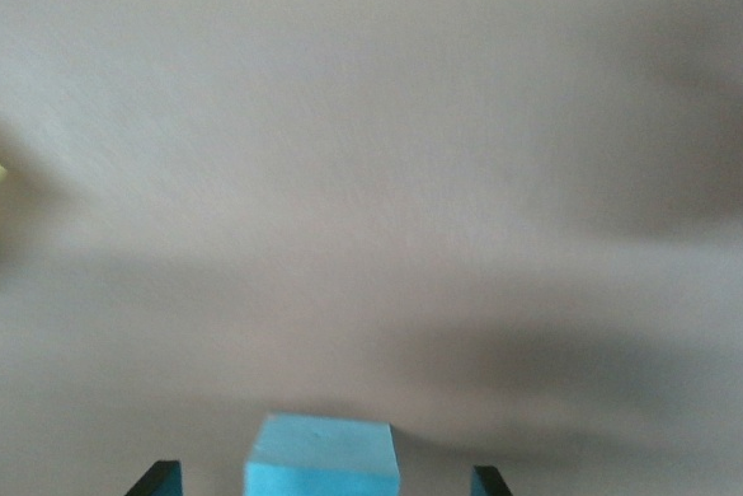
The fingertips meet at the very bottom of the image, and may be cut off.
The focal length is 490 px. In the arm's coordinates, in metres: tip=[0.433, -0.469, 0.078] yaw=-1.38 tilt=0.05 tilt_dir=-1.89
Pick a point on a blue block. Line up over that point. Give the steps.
Blue block: at (321, 476)
Spot straight below the gripper: (330, 410)
Error right in the image ≈ -0.003 m
Error up in the image ≈ -0.007 m
Image right, in the arm's axes = (cos(yaw), sin(yaw)) = (cos(-1.38), sin(-1.38)) = (0.190, -0.982)
Image up, in the arm's axes = (-sin(yaw), cos(yaw)) = (0.982, 0.190)
Move = error right × image right + error up × image up = -0.003 × (0.190, -0.982) + (-0.007) × (0.982, 0.190) = (-0.007, 0.002) m
Goal = tip + move = (0.433, -0.469) + (-0.007, 0.002) = (0.426, -0.467) m
Length of the move = √((-0.007)² + 0.002²) = 0.007 m
Lined up already (within 0.02 m)? 0.007 < 0.02, so yes
